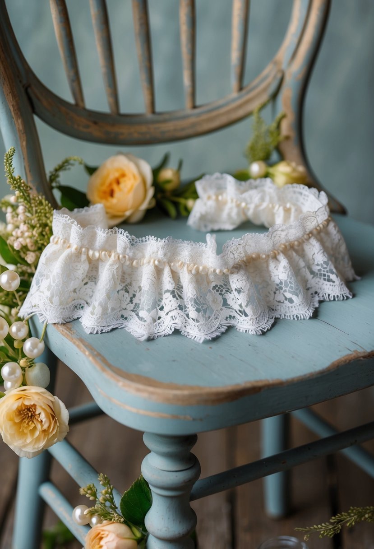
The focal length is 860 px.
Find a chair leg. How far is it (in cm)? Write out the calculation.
Location: (279, 478)
Opposite edges: (274, 416), (277, 517)
Span in pixels = sqrt((277 - 274)^2 + (517 - 416)^2) = 101 px
Real span: about 11.8 cm
Distance = focal length * real span / span in pixels = 860 * 11.8 / 101 = 100.5 cm
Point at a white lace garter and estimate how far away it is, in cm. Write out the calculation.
Location: (193, 267)
Opposite edges: (31, 286), (343, 248)
Span in pixels = sqrt((343 - 31)^2 + (286 - 248)^2) = 314 px
Real span: about 25.2 cm
Distance = focal length * real span / span in pixels = 860 * 25.2 / 314 = 69.0 cm
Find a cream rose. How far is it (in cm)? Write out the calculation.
Location: (122, 188)
Opposite edges: (120, 154), (124, 220)
Span in pixels = sqrt((124 - 120)^2 + (220 - 154)^2) = 66 px
Real span: about 6.2 cm
Distance = focal length * real span / span in pixels = 860 * 6.2 / 66 = 80.8 cm
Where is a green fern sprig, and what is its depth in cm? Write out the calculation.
Location: (16, 179)
Opposite edges: (5, 152), (27, 203)
Span in pixels = sqrt((27 - 5)^2 + (203 - 152)^2) = 56 px
Real span: about 4.5 cm
Distance = focal length * real span / span in pixels = 860 * 4.5 / 56 = 69.1 cm
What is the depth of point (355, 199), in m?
1.20
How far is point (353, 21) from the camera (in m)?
1.09
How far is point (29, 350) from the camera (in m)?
0.69
